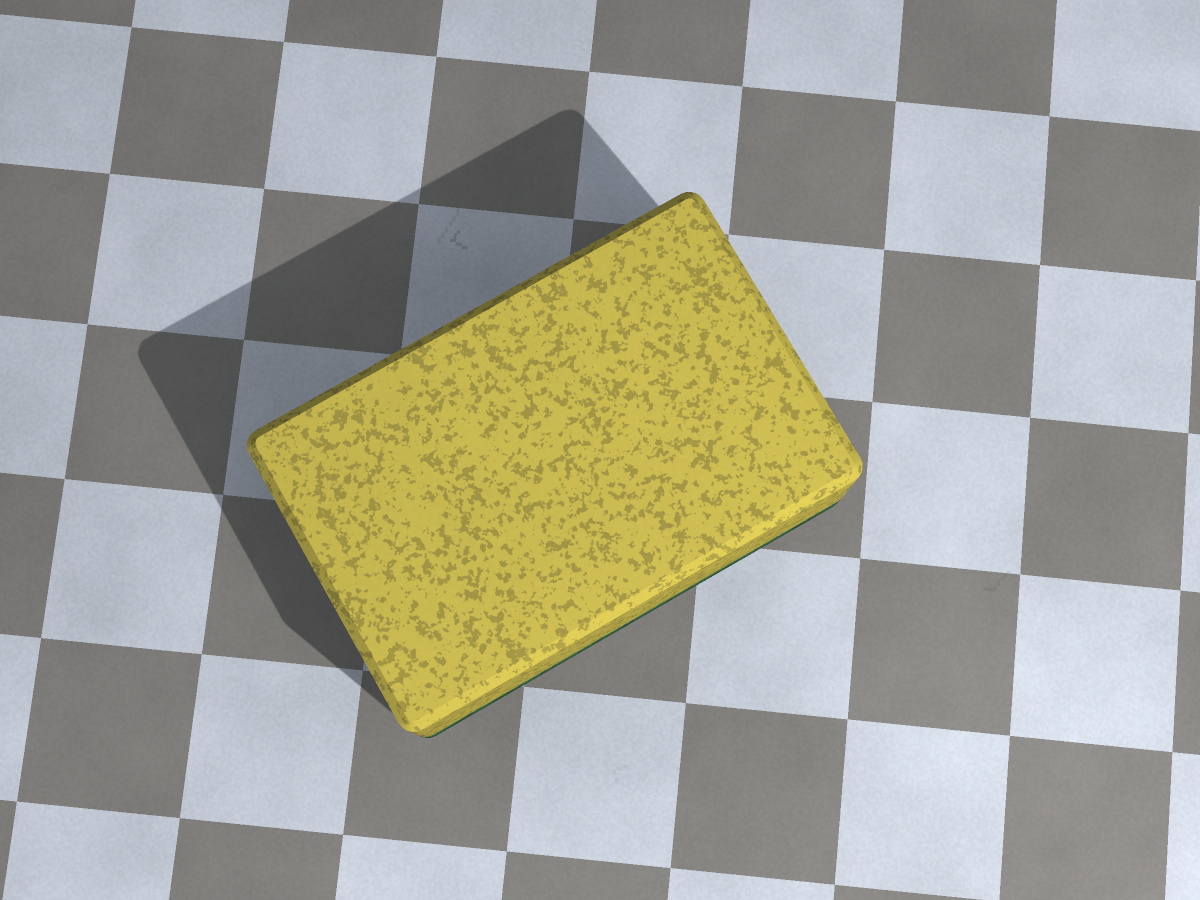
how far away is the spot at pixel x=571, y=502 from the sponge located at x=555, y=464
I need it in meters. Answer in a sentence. Between the sponge located at x=555, y=464 and the spot at pixel x=571, y=502, the distance is 0.008 metres.
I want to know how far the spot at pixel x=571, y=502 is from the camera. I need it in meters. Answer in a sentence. The camera is separated from the spot at pixel x=571, y=502 by 0.396 metres.
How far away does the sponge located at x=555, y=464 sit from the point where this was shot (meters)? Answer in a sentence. The estimated depth of the sponge located at x=555, y=464 from the camera is 0.397 metres.
